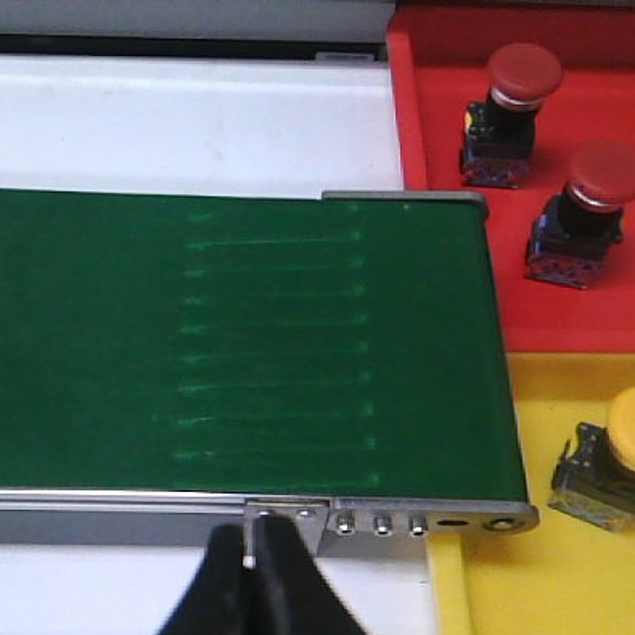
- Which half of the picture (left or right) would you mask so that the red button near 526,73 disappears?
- right
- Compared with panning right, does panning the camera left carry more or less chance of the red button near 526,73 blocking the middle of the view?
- less
